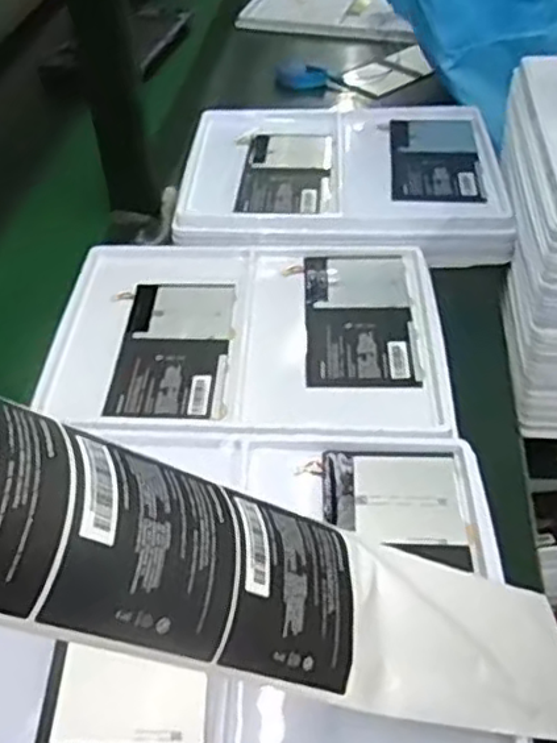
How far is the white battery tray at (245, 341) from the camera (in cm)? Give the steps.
Edges: (50, 344), (445, 347)
Actual span ≈ 33.4 cm
Span in the image = √((445 − 50)² + (347 − 344)²) = 395 px
Focal length ≈ 780 px
Distance from the camera = focal length × actual span ÷ span in the image = 780 × 33.4 ÷ 395 = 66.0 cm
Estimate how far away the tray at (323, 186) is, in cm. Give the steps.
Edges: (178, 190), (507, 190)
Actual span ≈ 34.6 cm
Span in the image = 507 − 178 = 329 px
Distance from the camera = focal length × actual span ÷ span in the image = 780 × 34.6 ÷ 329 = 82.0 cm
